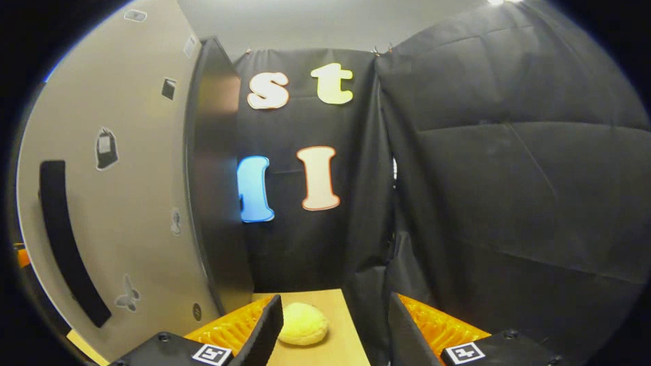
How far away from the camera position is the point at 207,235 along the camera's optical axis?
0.39 m

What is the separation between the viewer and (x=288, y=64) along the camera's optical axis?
3.042 feet

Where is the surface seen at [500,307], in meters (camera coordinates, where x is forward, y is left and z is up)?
(0.330, -0.456, -0.352)

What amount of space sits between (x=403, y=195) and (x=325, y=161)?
0.37 meters

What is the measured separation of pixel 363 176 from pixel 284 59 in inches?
30.90

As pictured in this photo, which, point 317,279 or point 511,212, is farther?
point 317,279

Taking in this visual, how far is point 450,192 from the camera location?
56.8 centimetres

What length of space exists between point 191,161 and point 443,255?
74.7 centimetres

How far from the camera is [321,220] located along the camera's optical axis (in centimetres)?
93.2

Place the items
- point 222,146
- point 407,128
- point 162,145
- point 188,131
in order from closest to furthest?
point 162,145 < point 188,131 < point 222,146 < point 407,128

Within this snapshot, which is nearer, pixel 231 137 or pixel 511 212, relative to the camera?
pixel 511 212

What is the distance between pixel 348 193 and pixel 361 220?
5.90 inches

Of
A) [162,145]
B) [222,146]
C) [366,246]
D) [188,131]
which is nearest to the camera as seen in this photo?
[162,145]

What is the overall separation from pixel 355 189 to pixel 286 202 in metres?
0.31

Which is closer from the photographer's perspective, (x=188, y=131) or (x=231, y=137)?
(x=188, y=131)

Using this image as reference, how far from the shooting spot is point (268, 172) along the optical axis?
90.6cm

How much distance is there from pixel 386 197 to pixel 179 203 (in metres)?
0.77

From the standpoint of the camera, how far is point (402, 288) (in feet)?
2.50

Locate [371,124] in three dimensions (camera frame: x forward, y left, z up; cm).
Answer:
(94.8, -20.6, 30.6)

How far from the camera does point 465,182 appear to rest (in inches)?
20.22

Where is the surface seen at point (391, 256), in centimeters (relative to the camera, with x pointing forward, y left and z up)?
(87.1, -28.9, -36.2)

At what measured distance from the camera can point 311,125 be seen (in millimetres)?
931

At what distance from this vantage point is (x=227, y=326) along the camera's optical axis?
0.08 m
